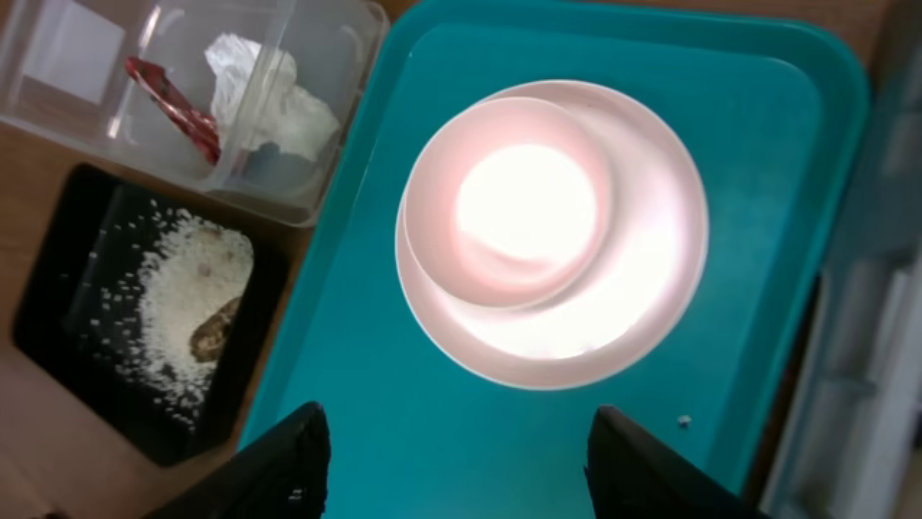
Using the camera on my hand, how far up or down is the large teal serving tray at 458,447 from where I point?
The large teal serving tray at 458,447 is 0.164m down.
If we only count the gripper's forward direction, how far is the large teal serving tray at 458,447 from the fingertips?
Around 0.150m forward.
